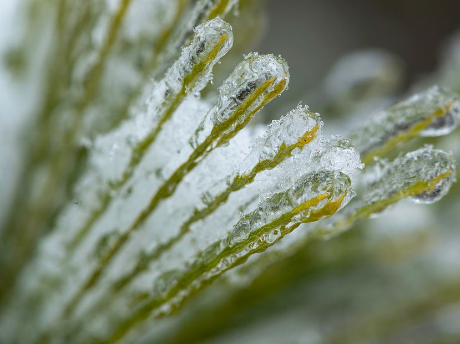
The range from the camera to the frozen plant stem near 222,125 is 0.105 m.
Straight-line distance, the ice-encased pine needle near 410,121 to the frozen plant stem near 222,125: 0.023 m.
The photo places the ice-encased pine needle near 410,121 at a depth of 0.115 m.
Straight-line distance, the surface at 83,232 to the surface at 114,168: 0.012 m.
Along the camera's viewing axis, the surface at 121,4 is 0.129 m out.
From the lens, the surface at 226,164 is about 0.112 m away.
